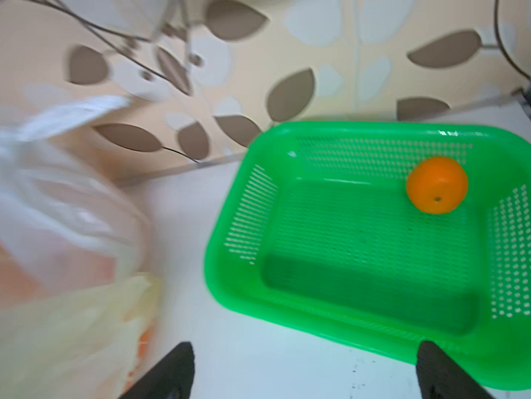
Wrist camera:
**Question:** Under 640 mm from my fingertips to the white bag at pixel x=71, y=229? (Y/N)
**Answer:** Y

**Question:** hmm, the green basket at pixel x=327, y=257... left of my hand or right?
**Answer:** right

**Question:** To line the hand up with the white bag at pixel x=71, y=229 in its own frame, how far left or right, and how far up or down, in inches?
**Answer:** left: 12.8 / down: 3.2

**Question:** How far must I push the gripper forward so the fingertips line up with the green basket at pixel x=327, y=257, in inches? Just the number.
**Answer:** 10.0

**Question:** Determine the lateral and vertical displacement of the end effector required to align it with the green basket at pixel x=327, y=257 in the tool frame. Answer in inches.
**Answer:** right: 1.4 / down: 5.3

